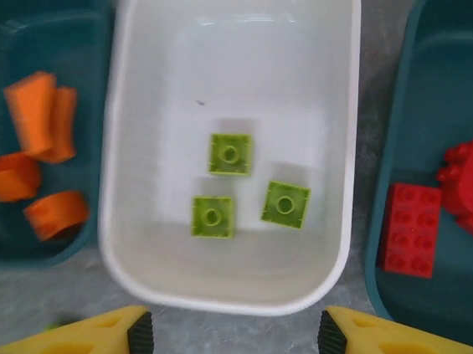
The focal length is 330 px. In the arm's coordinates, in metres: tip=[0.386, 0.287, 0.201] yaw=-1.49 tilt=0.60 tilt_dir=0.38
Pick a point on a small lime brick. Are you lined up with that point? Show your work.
Small lime brick: at (285, 204)
Going straight down, the gripper lands at: (277, 266)
Gap right in the picture ≈ 0.008 m
Gap up in the picture ≈ 0.048 m
Picture right, in the arm's axes = (cos(yaw), sin(yaw)) = (cos(-1.49), sin(-1.49)) = (0.081, -0.997)
Picture up, in the arm's axes = (-sin(yaw), cos(yaw)) = (0.997, 0.081)
Move = gap right × picture right + gap up × picture up = 0.008 × (0.081, -0.997) + 0.048 × (0.997, 0.081) = (0.049, -0.004) m
New position = tip + move = (0.386, 0.287) + (0.049, -0.004) = (0.435, 0.283) m
Distance to move = √(0.049² + (-0.004)²) = 0.049 m
Lined up (within 0.02 m)? 0.049 ≥ 0.02, so no
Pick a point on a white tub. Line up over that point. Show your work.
White tub: at (263, 69)
Going straight down, the gripper lands at: (277, 266)
Gap right in the picture ≈ -0.009 m
Gap up in the picture ≈ 0.165 m
Picture right, in the arm's axes = (cos(yaw), sin(yaw)) = (cos(-1.49), sin(-1.49)) = (0.081, -0.997)
Picture up, in the arm's axes = (-sin(yaw), cos(yaw)) = (0.997, 0.081)
Move = gap right × picture right + gap up × picture up = -0.009 × (0.081, -0.997) + 0.165 × (0.997, 0.081) = (0.164, 0.022) m
New position = tip + move = (0.386, 0.287) + (0.164, 0.022) = (0.550, 0.309) m
Distance to move = √(0.164² + 0.022²) = 0.165 m
Already lined up (within 0.02 m)? 0.165 ≥ 0.02, so no
